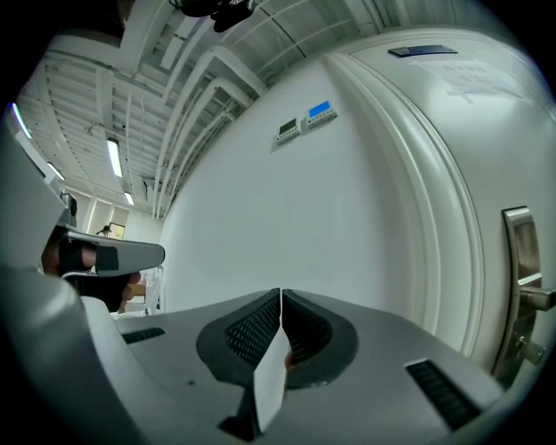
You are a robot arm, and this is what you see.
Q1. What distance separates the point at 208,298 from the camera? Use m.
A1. roughly 0.438 m

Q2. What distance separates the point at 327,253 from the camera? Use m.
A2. roughly 0.211 m

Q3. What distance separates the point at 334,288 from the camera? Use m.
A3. roughly 0.186 m

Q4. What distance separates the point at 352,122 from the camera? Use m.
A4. roughly 0.236 m

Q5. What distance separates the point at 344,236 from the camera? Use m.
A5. roughly 0.199 m

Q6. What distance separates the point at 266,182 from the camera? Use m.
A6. roughly 0.372 m

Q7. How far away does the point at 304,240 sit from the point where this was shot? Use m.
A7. roughly 0.245 m

